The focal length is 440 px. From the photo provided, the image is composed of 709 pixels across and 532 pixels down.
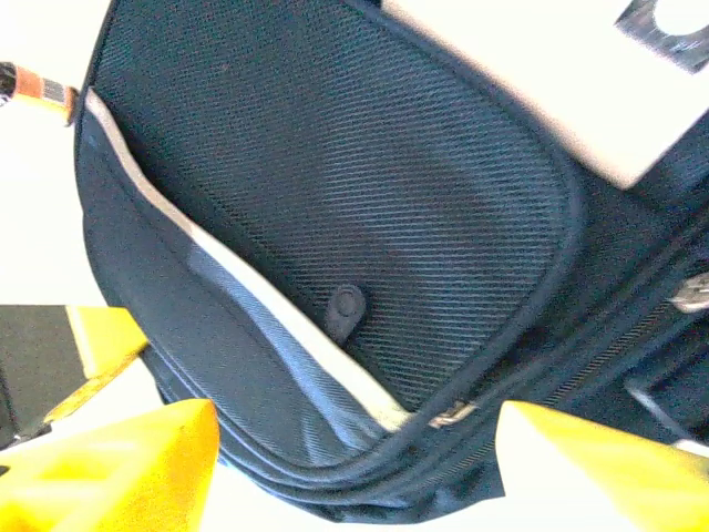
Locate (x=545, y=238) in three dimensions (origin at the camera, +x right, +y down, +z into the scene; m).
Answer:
(0.056, -0.007, 0.125)

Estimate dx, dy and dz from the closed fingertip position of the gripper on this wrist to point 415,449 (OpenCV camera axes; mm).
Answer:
(21, 30, 55)

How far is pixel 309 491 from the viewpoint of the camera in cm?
17.0

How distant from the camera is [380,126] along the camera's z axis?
0.150 meters

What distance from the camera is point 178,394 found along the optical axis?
0.207 meters

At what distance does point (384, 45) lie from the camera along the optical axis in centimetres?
14.7

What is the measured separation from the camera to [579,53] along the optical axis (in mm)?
129

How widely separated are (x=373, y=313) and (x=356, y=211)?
36 mm

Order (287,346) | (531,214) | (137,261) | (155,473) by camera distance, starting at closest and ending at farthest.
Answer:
1. (155,473)
2. (531,214)
3. (287,346)
4. (137,261)

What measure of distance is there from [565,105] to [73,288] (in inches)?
18.52

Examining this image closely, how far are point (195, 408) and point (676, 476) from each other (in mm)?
81

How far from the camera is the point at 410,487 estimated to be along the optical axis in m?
0.157

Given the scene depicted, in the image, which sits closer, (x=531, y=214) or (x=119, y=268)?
(x=531, y=214)

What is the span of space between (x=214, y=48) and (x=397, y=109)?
9.1 cm

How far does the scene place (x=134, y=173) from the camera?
196 mm

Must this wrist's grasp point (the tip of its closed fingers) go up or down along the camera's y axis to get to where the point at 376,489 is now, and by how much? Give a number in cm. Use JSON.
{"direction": "down", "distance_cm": 4.8}

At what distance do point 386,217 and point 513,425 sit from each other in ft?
0.267

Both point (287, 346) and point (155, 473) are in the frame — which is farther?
point (287, 346)

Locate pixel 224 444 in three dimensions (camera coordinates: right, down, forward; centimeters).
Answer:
(-5.3, 7.6, 18.2)

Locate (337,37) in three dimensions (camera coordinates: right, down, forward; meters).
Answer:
(-0.005, -0.081, 0.155)

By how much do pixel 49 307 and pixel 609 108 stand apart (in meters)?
0.231

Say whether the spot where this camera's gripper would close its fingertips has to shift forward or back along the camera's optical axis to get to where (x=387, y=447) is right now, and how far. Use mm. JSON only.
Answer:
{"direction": "forward", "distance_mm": 47}

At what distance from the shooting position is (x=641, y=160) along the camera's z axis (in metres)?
0.121

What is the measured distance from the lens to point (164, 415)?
8.3 centimetres

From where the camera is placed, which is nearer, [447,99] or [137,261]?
[447,99]

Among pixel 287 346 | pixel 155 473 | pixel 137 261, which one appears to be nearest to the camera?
pixel 155 473

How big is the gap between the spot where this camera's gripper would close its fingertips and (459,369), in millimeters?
50
